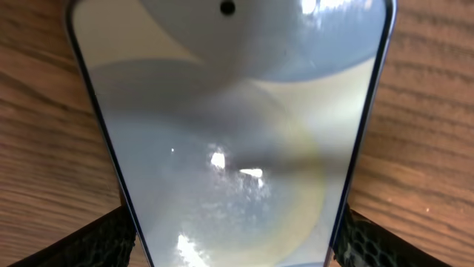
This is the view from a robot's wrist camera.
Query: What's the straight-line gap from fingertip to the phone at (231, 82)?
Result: I'd put it at 0.056 m.
